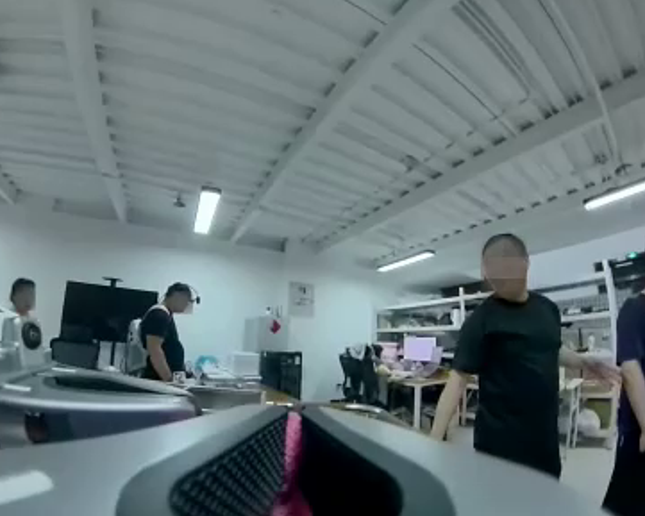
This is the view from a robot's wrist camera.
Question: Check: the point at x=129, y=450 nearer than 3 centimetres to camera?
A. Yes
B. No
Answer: B. No

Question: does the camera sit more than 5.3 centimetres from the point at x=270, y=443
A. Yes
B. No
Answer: A. Yes

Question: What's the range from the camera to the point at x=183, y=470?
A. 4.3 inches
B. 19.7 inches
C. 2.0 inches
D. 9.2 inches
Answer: C. 2.0 inches

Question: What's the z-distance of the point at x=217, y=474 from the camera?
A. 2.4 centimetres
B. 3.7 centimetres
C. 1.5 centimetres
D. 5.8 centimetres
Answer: D. 5.8 centimetres

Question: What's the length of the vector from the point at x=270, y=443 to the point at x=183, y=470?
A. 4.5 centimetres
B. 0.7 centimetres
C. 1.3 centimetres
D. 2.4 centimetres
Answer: A. 4.5 centimetres

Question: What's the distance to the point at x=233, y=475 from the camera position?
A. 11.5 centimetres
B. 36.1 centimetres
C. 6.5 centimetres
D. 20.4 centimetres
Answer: C. 6.5 centimetres

